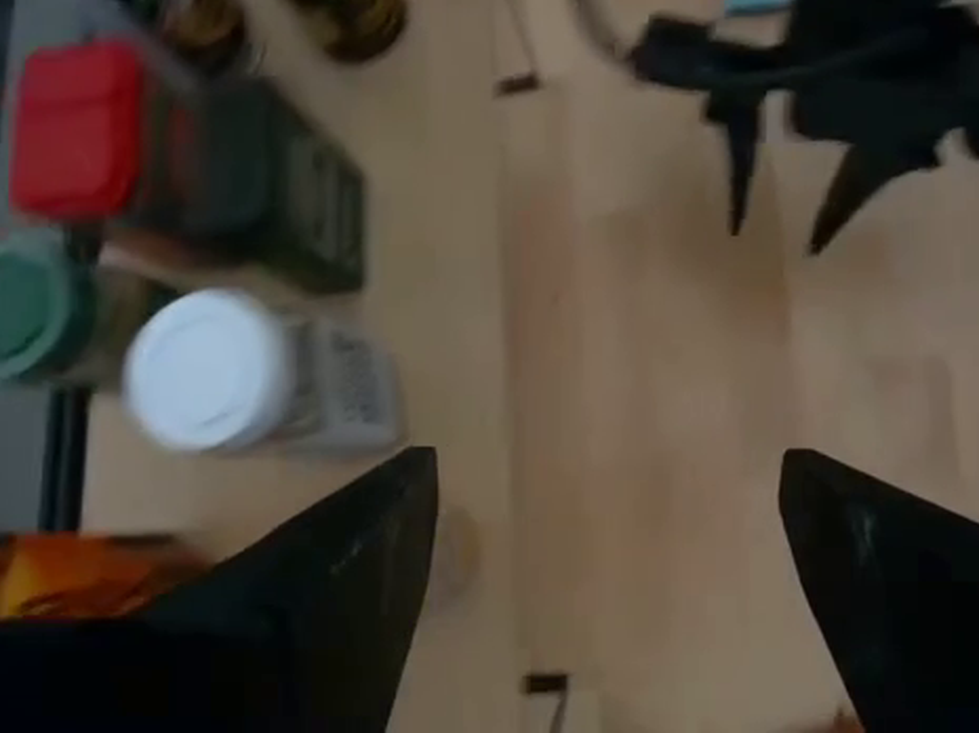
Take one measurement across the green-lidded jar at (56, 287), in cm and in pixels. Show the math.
Actual span: about 4.4 cm
Edge pixels: (54, 381), (58, 236)
Span in the image = sqrt((58 - 54)^2 + (381 - 236)^2) = 145 px
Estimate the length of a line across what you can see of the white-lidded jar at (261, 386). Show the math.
Actual span: about 3.9 cm
Edge pixels: (261, 446), (263, 307)
Span in the image = sqrt((263 - 261)^2 + (446 - 307)^2) = 139 px
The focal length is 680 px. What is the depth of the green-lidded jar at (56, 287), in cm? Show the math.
Distance from the camera = focal length * actual span / span in the image = 680 * 4.4 / 145 = 20.6 cm
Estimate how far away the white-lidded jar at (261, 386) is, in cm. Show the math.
Distance from the camera = focal length * actual span / span in the image = 680 * 3.9 / 139 = 19.1 cm
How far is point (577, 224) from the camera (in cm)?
44.4
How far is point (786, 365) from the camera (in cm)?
41.1
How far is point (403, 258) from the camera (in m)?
0.298
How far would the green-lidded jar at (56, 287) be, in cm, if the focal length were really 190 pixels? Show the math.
Distance from the camera = focal length * actual span / span in the image = 190 * 4.4 / 145 = 5.8 cm
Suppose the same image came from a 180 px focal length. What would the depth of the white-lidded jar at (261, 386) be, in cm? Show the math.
Distance from the camera = focal length * actual span / span in the image = 180 * 3.9 / 139 = 5.1 cm
